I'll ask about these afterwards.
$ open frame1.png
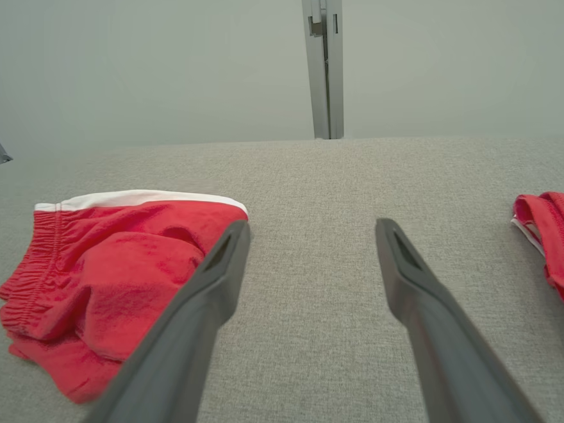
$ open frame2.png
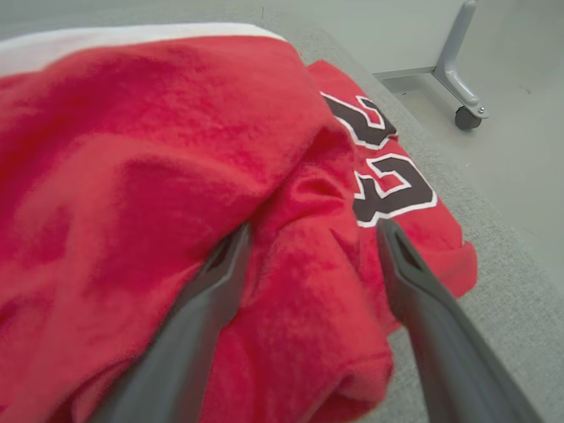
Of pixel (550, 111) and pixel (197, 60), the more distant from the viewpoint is pixel (550, 111).
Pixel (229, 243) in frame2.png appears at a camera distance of 9.3 centimetres.
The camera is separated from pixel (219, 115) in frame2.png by 9.9 centimetres.
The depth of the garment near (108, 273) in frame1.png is 20.8 centimetres.
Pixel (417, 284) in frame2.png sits 7.6 centimetres from the camera.
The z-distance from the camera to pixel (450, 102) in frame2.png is 83.9 centimetres.
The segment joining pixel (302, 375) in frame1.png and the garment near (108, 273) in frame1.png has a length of 13.7 centimetres.
